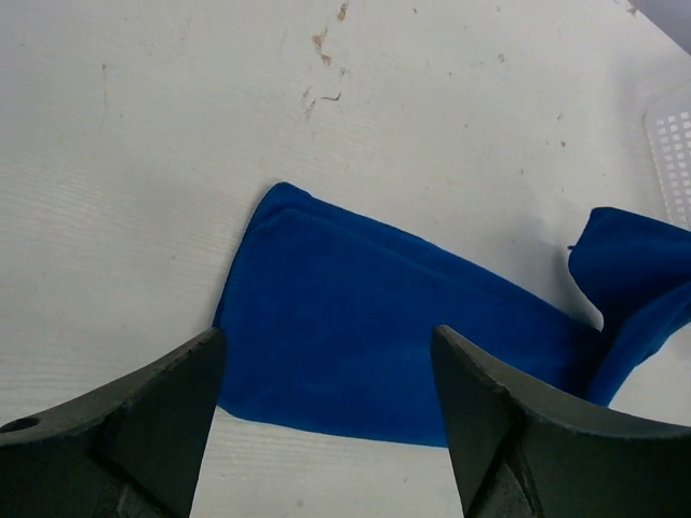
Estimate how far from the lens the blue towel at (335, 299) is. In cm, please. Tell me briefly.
Looks like 29.8 centimetres.
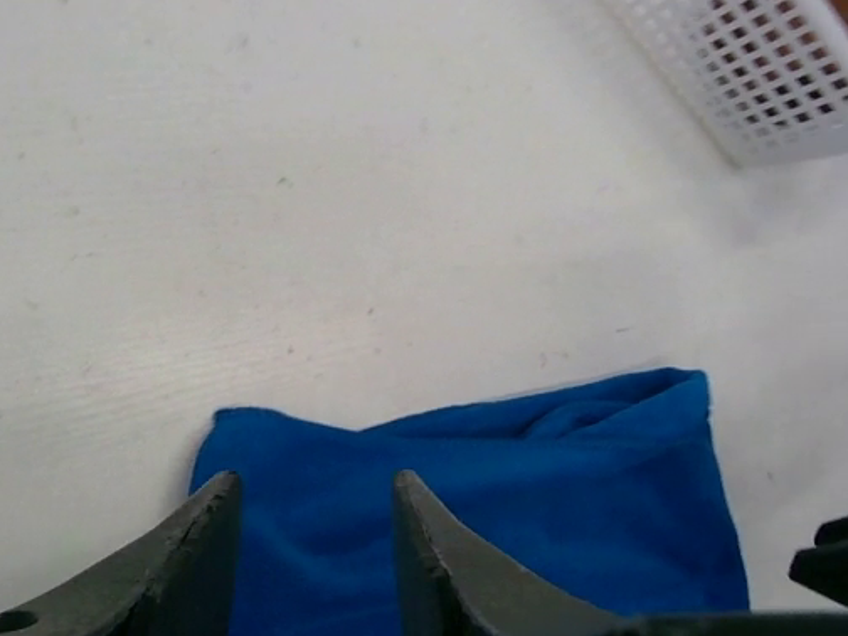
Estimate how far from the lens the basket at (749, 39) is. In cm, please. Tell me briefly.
Looks like 35.9 centimetres.
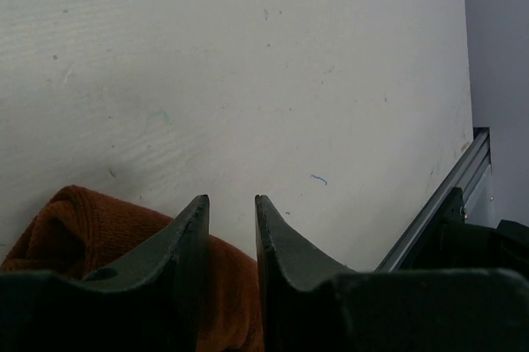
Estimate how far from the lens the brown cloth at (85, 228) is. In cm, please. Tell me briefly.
Looks like 12.9 centimetres.
